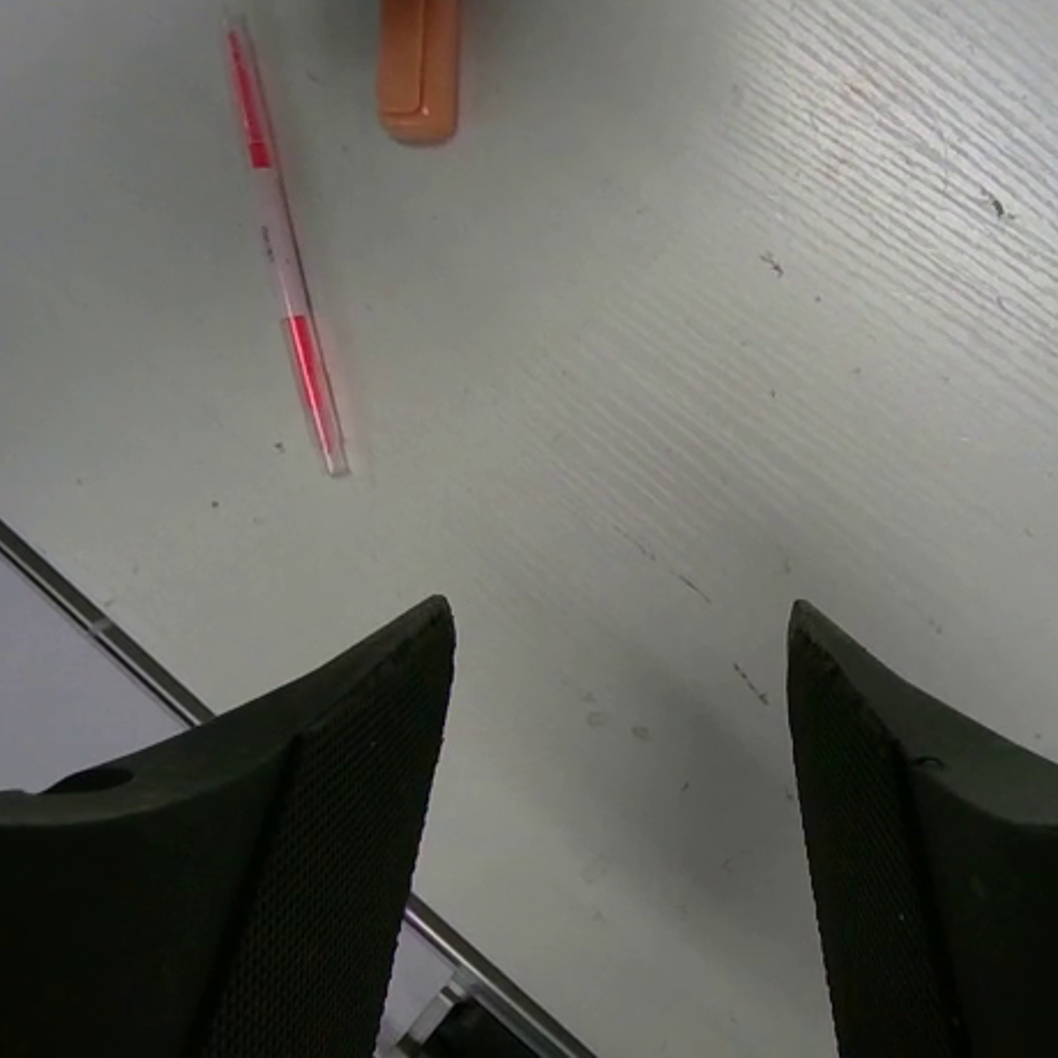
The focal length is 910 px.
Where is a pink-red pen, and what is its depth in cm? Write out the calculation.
Pixel: (314, 383)
Opposite edges: (230, 22), (334, 475)
Size in pixels = √((334 − 230)² + (475 − 22)²) = 465 px
True size ≈ 15.1 cm
Distance from the camera = focal length × true size / size in pixels = 910 × 15.1 / 465 = 29.6 cm
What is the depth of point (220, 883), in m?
0.070
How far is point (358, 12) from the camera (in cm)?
28.0
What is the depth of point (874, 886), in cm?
9.0
